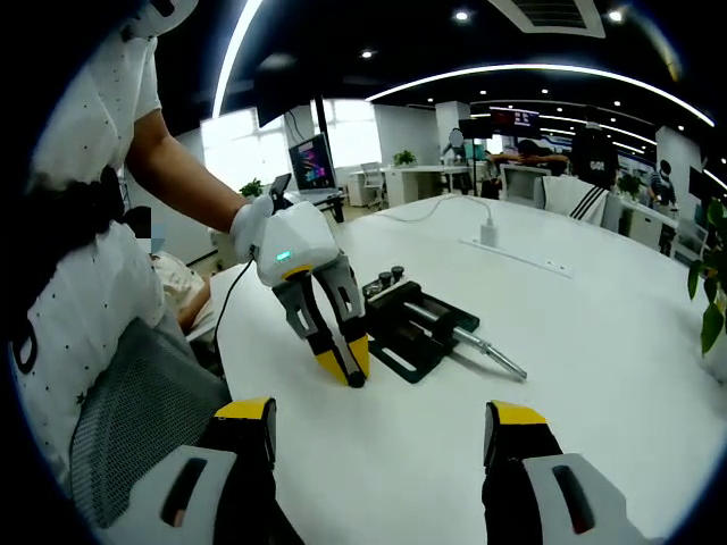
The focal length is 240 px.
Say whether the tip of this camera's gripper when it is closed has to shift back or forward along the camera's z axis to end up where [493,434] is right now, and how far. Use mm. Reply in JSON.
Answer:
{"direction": "back", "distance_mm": 50}

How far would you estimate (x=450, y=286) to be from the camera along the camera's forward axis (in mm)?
404

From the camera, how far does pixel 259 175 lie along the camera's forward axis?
3721 millimetres

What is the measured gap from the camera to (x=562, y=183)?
76.5cm

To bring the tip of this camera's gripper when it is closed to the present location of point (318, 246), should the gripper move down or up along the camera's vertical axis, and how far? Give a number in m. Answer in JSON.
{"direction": "up", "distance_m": 0.095}

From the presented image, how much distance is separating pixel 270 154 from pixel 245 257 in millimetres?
4680

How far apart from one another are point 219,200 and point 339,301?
0.20 m

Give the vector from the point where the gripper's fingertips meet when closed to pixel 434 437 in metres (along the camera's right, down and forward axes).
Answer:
(0.051, 0.075, 0.061)

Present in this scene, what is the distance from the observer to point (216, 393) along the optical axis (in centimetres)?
24.8

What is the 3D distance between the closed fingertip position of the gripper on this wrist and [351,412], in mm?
120

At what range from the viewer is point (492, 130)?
2038mm

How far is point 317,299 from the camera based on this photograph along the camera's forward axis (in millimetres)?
423

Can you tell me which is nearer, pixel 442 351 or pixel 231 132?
pixel 442 351

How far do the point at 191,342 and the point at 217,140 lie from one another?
422.3 centimetres

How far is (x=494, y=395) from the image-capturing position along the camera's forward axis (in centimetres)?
21.2

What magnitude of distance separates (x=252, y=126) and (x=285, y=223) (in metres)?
4.78

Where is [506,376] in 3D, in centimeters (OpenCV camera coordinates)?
(14.8, 9.9, 23.0)

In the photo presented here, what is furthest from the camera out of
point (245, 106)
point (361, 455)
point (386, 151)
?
point (386, 151)

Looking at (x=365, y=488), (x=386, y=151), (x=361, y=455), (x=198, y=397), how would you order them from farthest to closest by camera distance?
1. (x=386, y=151)
2. (x=198, y=397)
3. (x=361, y=455)
4. (x=365, y=488)

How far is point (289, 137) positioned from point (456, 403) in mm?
4947

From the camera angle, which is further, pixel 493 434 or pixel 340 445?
pixel 340 445

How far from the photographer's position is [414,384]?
0.24 metres

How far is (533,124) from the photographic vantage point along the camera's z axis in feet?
5.81

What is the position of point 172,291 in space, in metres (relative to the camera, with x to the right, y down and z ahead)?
(-0.810, 0.010, 0.715)

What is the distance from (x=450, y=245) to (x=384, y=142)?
5346mm

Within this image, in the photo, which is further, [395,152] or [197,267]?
[395,152]

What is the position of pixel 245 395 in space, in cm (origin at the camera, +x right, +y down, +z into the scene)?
(-15.8, 13.1, 24.5)
